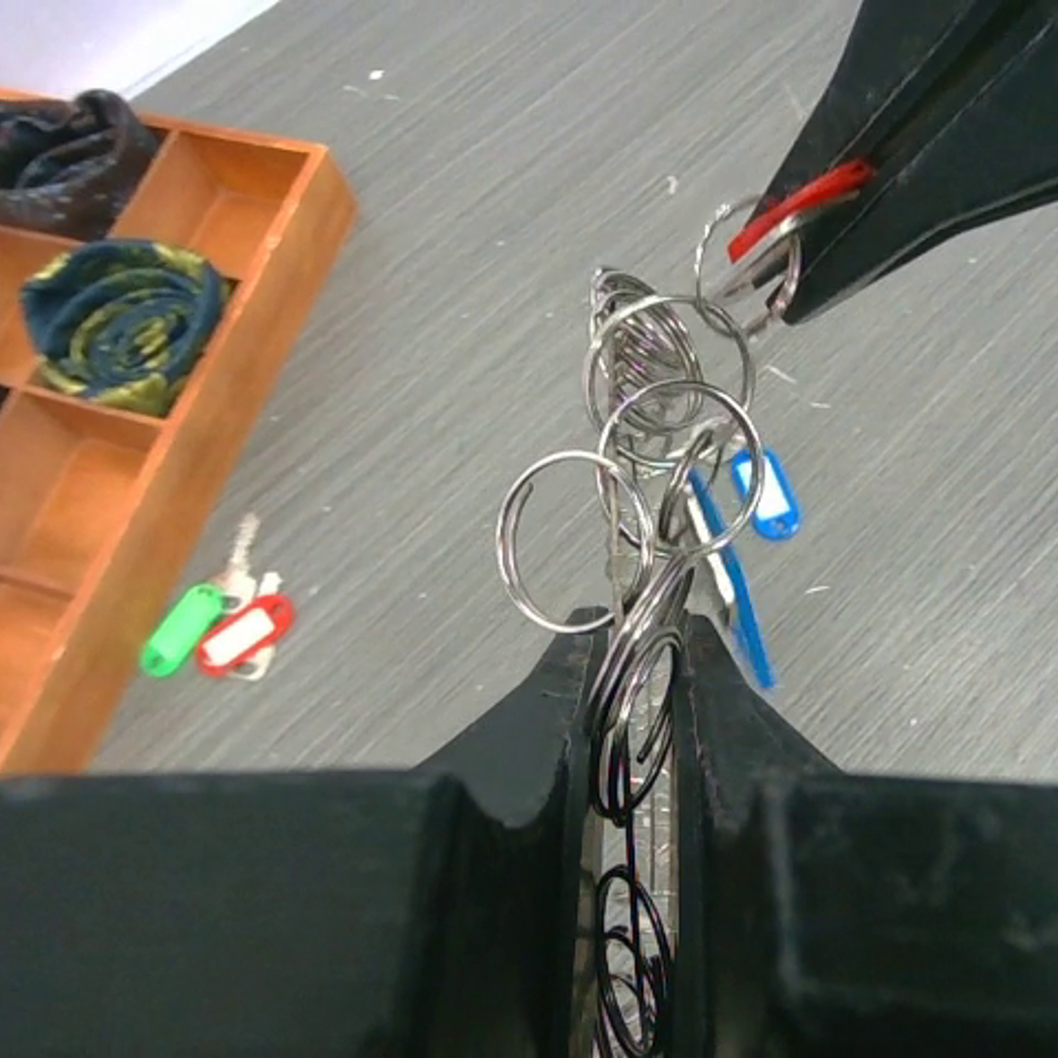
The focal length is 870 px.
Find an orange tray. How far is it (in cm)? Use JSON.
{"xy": [73, 519], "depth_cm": 43.5}
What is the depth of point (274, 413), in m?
0.454
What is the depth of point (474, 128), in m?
0.517
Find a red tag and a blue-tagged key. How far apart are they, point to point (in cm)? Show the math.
Red tag: at (270, 616), depth ≈ 40.8 cm
Blue-tagged key: at (779, 512), depth ≈ 40.7 cm
Gap across the image ≈ 24.6 cm
Depth gap = 40.8 - 40.7 = 0.1 cm
Distance = √(gap across the image² + depth gap²) = √(24.6² + 0.1²) = 24.6 cm
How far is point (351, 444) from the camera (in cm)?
44.3
